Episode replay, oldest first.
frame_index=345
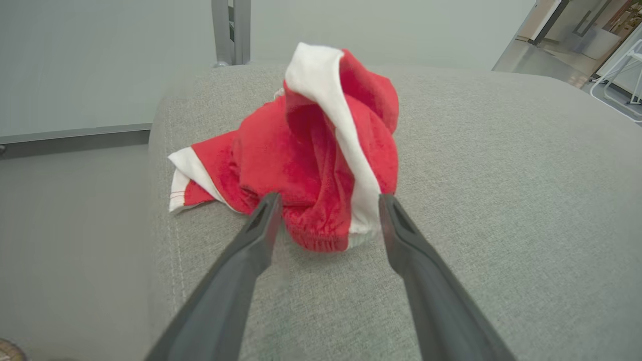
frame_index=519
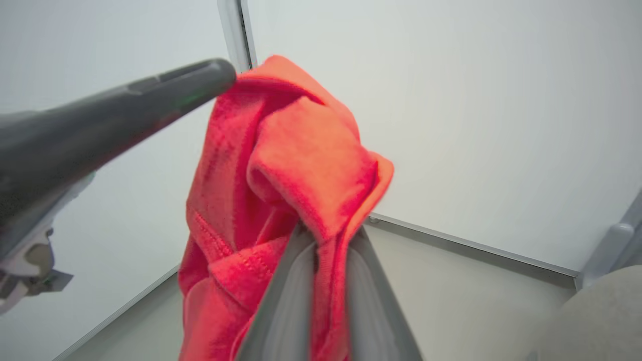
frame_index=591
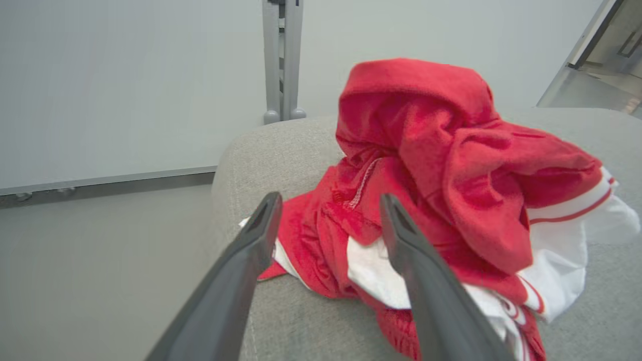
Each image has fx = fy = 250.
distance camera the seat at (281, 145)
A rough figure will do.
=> 0.32 metres.
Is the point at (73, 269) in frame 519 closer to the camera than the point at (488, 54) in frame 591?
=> Yes.
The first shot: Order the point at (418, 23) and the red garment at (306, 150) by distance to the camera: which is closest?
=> The red garment at (306, 150).
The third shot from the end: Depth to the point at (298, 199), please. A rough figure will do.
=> 0.13 metres.
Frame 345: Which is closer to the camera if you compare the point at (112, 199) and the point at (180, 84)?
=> The point at (180, 84).
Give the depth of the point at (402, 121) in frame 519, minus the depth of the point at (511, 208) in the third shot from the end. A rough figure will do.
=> 0.43 metres.
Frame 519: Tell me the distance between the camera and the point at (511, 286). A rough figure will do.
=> 0.68 metres.
